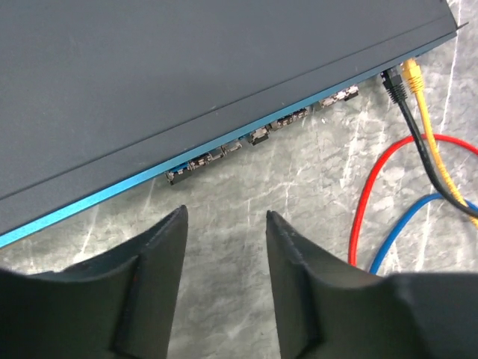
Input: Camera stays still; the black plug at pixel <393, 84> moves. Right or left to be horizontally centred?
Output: left
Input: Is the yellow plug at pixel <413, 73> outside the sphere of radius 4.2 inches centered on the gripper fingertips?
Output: yes
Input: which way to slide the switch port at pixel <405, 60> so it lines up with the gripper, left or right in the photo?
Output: left
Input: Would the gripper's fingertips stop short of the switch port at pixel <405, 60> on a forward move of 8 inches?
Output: no
